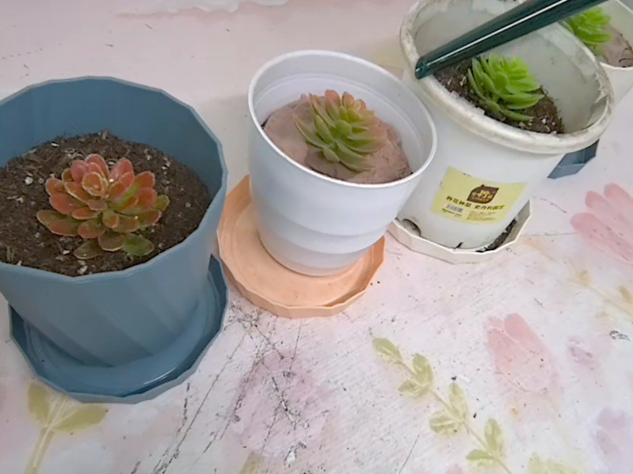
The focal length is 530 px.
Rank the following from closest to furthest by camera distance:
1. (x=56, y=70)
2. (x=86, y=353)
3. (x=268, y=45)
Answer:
(x=86, y=353), (x=56, y=70), (x=268, y=45)

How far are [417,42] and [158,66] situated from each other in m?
0.262

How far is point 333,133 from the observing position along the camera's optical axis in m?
0.359

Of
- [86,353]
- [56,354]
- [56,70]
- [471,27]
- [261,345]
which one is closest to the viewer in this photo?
[86,353]

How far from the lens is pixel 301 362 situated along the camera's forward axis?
382 mm

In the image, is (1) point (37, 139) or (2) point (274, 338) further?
(2) point (274, 338)

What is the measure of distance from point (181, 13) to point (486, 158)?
1.267 ft

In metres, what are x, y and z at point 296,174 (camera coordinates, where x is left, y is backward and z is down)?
(0.010, -0.320, -0.035)

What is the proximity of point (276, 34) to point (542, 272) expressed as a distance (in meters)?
0.371

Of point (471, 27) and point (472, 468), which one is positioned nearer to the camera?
point (472, 468)

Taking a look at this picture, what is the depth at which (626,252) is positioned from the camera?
504 mm

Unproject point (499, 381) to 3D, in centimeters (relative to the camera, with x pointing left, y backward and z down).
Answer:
(-14.2, -39.9, 10.5)

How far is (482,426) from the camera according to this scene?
0.376 metres

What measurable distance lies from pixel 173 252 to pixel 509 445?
268mm

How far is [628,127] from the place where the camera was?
627mm

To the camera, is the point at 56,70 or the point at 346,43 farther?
the point at 346,43

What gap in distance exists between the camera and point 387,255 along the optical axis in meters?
0.451

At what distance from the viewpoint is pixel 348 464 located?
346 millimetres

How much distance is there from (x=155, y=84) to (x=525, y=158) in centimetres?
34.5

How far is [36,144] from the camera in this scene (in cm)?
33.2

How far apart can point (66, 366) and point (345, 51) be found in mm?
426

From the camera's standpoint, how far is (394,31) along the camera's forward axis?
2.138 feet

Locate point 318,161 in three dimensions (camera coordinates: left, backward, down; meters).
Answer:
(-0.003, -0.362, -0.047)
